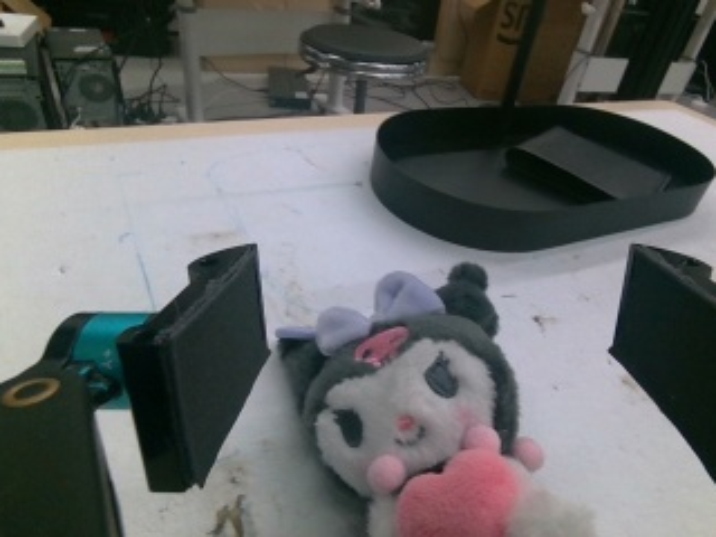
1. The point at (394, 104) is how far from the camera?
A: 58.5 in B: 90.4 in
B: 90.4 in
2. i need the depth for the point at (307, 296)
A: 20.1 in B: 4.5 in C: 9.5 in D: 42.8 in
C: 9.5 in
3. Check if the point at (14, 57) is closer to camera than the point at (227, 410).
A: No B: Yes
A: No
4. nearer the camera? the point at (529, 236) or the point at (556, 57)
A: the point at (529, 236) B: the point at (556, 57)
A: the point at (529, 236)
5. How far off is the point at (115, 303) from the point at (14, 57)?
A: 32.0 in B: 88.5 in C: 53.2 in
C: 53.2 in
